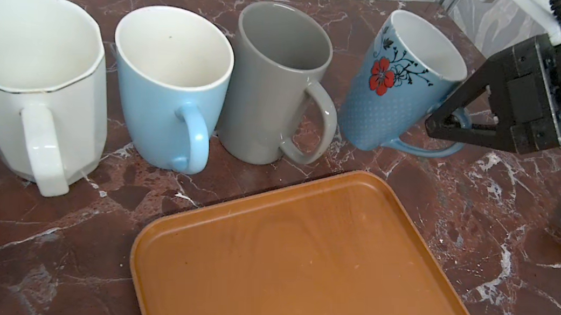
(1) If the light blue mug near (x=176, y=58) were pushed straight toward the white mug near (x=18, y=42), which way would it move from the camera's view, left or right?
Solution: Left
(2) If you reflected this image in a mirror held along its side edge, would the reflection show the white mug near (x=18, y=42) to the left or right of the light blue mug near (x=176, y=58)?
Solution: Right
